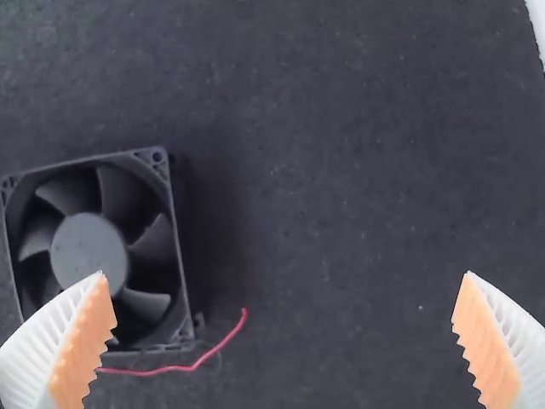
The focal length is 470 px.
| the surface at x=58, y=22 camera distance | 8.6 inches. |
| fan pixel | x=94, y=248 |
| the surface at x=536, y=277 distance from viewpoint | 9.0 inches. |
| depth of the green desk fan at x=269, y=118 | No green desk fan visible. |
